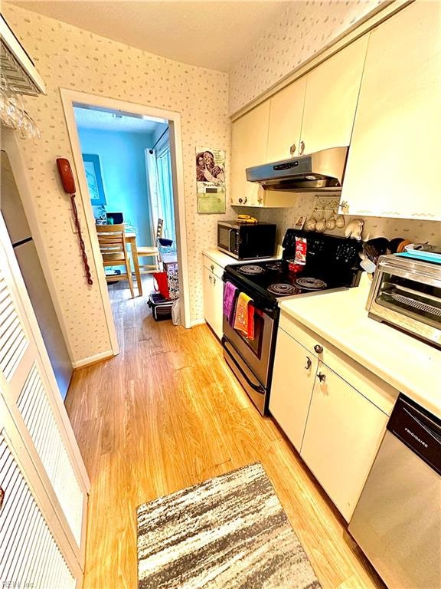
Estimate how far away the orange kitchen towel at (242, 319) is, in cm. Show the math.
Opposite edges: (244, 292), (244, 336)
Physical size ≈ 29.4 cm
Apparent size = 336 − 292 = 44 px
Focal length ≈ 230 px
Distance = focal length × physical size / apparent size = 230 × 29.4 / 44 = 153.7 cm
